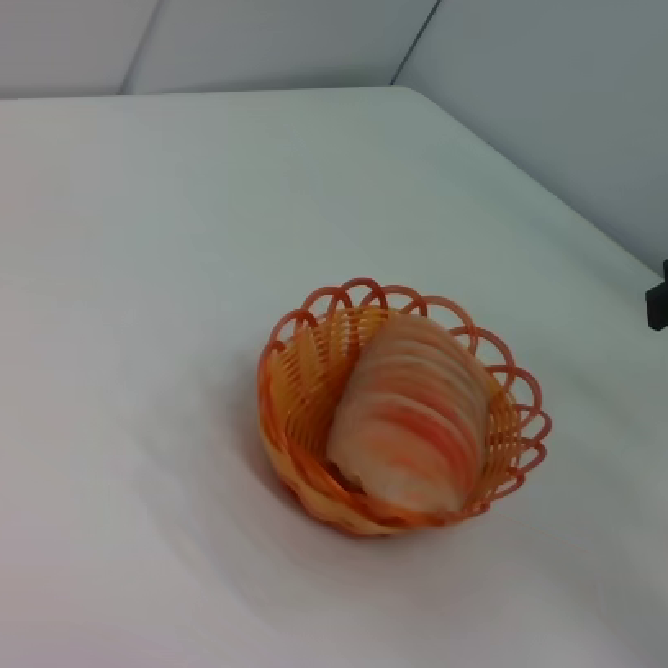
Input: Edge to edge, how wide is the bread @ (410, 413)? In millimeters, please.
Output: 71 millimeters
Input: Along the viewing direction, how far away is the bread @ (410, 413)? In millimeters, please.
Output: 440 millimeters
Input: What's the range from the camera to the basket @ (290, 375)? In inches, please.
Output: 18.1 inches
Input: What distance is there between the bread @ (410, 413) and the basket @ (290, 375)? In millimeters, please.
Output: 60 millimeters
